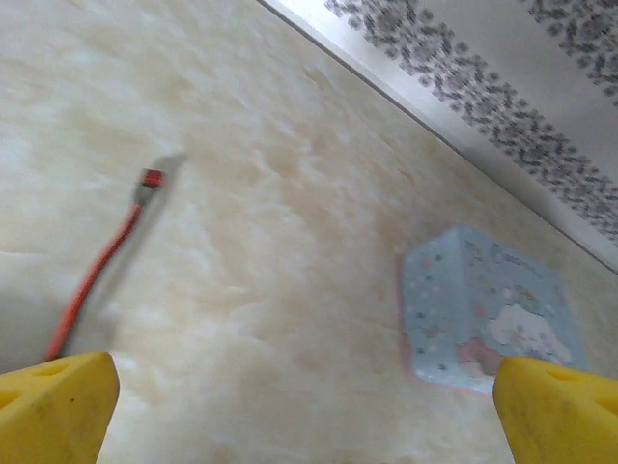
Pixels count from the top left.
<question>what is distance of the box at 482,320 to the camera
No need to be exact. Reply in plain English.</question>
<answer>Estimated at 30 cm.</answer>
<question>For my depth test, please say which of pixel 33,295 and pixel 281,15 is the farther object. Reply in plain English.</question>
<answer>Pixel 281,15 is farther.</answer>
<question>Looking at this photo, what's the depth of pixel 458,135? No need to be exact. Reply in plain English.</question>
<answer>The camera is 55 cm from pixel 458,135.</answer>
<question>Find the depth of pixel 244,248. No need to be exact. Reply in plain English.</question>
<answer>The depth is 29 cm.</answer>
